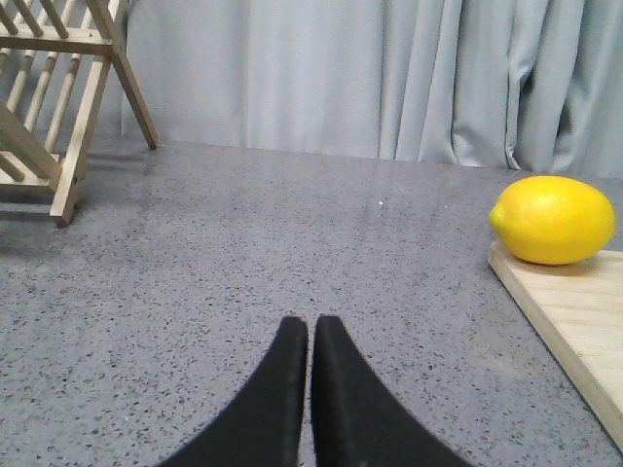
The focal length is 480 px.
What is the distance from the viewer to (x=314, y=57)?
662 millimetres

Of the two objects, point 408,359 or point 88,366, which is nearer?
point 88,366

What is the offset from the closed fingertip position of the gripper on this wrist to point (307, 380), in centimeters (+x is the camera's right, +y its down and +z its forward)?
(-0.2, 3.4, 7.7)

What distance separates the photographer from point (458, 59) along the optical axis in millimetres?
666

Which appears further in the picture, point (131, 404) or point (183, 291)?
point (183, 291)

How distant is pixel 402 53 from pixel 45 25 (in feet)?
1.42

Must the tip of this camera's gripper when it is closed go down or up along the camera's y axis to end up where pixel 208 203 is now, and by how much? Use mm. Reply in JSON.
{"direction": "up", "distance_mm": 43}

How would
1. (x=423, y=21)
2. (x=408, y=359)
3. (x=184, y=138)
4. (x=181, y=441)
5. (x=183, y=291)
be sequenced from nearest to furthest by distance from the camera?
(x=181, y=441) → (x=408, y=359) → (x=183, y=291) → (x=423, y=21) → (x=184, y=138)

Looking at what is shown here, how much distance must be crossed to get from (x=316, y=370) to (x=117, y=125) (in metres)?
0.68

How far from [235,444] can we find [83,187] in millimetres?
487

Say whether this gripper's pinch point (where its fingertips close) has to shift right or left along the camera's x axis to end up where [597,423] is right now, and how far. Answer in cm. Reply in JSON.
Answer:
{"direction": "right", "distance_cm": 13.9}

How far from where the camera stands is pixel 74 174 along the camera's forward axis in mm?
412

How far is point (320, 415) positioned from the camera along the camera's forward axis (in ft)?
0.32

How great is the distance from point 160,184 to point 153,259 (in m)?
0.18

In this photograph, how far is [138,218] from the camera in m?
0.43

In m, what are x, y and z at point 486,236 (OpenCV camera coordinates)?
(0.164, 0.022, 0.454)

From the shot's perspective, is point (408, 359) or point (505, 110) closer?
point (408, 359)

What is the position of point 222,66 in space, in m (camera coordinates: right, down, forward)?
(-0.124, -0.203, 0.665)

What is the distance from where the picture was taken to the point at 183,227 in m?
0.42

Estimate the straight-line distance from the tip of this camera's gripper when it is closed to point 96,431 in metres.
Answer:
0.15

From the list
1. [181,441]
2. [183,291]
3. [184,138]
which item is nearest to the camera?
[181,441]

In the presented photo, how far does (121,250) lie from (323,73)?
405 millimetres

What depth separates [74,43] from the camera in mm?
464

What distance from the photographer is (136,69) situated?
2.166 feet

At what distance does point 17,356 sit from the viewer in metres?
0.25

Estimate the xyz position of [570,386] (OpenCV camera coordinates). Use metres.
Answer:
(0.139, 0.093, 0.261)

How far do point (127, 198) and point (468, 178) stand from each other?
0.42 m
